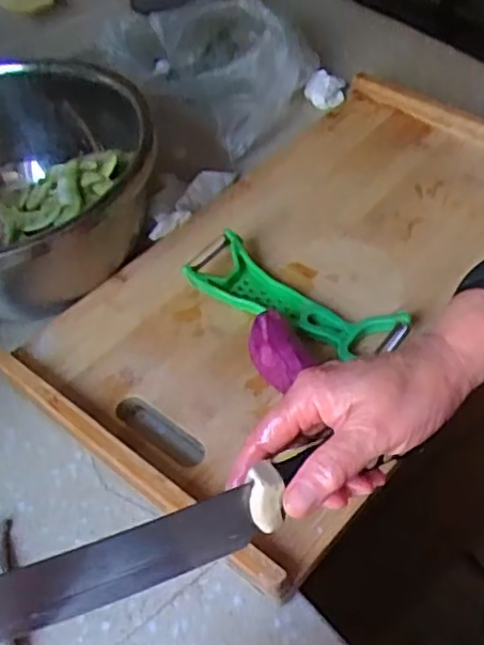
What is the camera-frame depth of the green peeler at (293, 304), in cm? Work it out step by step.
Edges: (223, 238), (410, 324)
Actual size across the line of sight: about 16.5 cm
Size in pixels = sqrt((410 - 223)^2 + (324 - 238)^2) = 206 px
Focal length: about 660 px
Distance = focal length * actual size / size in pixels = 660 * 16.5 / 206 = 52.9 cm
